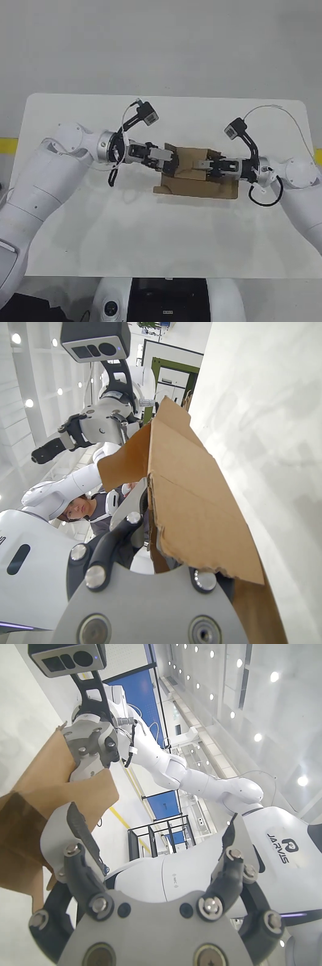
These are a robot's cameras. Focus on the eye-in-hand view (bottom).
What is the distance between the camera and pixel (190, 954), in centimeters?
4.4 cm.
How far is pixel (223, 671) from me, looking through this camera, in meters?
4.187 m.
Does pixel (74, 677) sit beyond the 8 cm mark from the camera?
Yes.
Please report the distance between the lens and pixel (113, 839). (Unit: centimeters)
195.7 cm.
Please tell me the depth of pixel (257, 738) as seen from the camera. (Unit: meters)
4.007 m.
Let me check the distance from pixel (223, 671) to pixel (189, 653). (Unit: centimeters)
202.5 cm.
